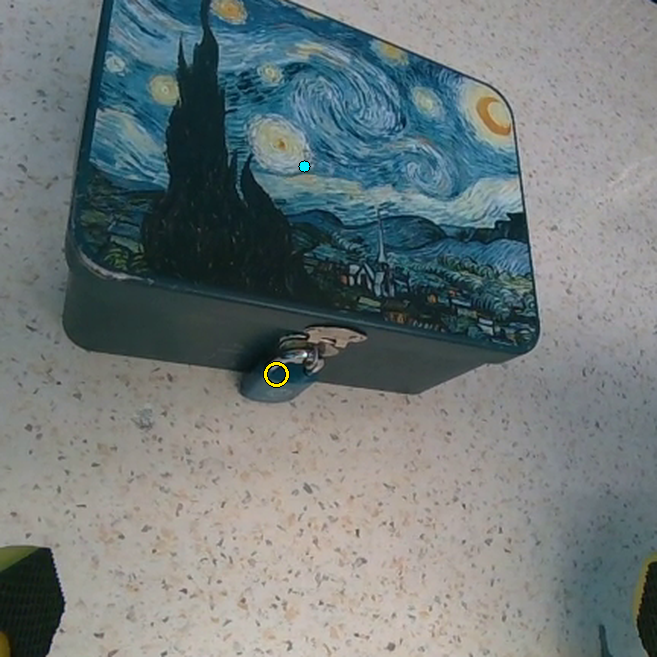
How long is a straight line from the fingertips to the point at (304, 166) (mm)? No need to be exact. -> 151
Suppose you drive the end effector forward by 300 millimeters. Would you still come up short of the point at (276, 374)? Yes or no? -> no
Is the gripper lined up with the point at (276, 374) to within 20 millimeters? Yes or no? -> no
